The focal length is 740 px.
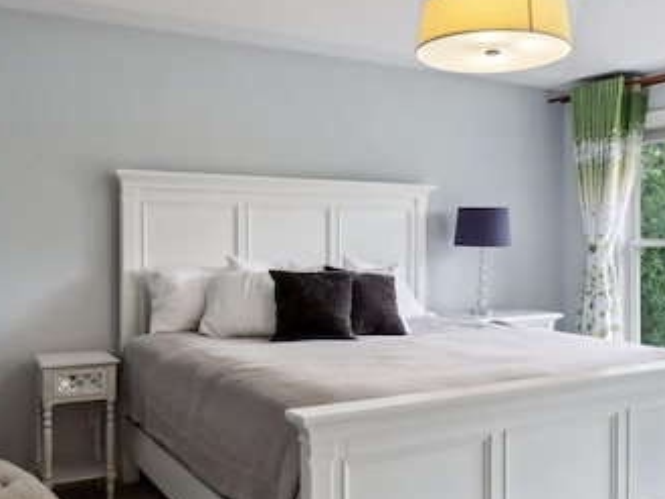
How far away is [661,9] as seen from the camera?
4.10 metres

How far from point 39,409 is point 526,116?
368cm

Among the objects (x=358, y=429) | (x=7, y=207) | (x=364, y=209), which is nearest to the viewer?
(x=358, y=429)

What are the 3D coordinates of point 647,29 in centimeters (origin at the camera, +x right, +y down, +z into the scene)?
(182, -127, 424)

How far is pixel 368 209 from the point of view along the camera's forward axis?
14.6ft

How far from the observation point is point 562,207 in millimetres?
5426

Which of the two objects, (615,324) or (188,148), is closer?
(188,148)

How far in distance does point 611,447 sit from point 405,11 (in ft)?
8.53

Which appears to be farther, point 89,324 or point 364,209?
point 364,209

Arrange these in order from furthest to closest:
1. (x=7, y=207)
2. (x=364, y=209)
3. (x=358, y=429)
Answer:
(x=364, y=209), (x=7, y=207), (x=358, y=429)

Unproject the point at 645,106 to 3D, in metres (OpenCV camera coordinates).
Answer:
(2.06, -0.94, 4.82)

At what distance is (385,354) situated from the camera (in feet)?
9.62

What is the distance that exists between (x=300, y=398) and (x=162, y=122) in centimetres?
219

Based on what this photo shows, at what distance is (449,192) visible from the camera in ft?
16.0

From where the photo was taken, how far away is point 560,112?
17.7 feet

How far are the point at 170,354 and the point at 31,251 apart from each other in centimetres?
99

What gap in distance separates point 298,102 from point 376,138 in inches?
23.0

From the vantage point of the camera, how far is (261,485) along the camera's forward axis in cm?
213

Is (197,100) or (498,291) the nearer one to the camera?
(197,100)

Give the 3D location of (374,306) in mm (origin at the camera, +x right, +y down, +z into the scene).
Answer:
(207, 276, 3591)

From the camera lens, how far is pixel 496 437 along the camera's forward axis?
2233 millimetres

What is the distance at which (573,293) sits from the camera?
5.37m

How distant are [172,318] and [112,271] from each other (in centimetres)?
44
